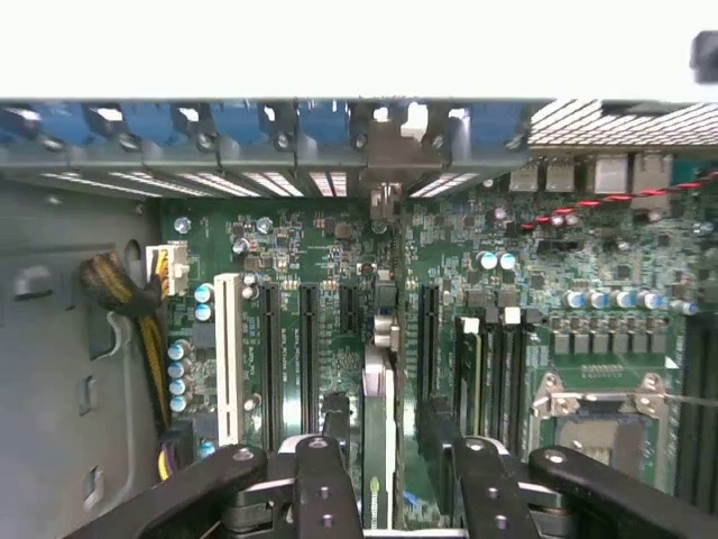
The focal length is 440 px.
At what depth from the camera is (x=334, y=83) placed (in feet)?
0.246

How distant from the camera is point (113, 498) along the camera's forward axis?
0.191 meters

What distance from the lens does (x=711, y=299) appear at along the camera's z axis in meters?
0.232

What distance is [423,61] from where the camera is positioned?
75mm

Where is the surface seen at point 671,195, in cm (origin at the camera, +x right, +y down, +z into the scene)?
(16.3, -4.1, 22.8)

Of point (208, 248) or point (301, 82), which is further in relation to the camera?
point (208, 248)

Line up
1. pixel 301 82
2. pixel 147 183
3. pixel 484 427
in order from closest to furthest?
1. pixel 301 82
2. pixel 147 183
3. pixel 484 427

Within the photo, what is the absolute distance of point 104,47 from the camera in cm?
7.3

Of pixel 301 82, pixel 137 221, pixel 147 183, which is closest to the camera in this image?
pixel 301 82

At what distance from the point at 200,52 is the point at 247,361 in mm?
178

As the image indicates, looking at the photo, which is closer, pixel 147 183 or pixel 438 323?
pixel 147 183

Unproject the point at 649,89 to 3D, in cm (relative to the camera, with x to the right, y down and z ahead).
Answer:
(5.1, -3.3, 7.7)

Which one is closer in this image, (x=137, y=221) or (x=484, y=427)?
(x=137, y=221)

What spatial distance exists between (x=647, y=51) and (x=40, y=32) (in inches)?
4.05

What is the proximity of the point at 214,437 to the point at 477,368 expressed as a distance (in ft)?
0.453

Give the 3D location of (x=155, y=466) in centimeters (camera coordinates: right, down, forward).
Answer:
(-10.5, 9.9, 22.6)

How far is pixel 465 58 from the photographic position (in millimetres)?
75

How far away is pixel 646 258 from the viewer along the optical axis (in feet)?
0.755

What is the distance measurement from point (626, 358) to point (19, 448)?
26.8cm

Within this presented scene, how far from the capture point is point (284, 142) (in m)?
0.114

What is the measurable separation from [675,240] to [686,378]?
2.96 inches

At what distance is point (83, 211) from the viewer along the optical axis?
16.8 centimetres

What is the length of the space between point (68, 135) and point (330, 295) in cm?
14.2
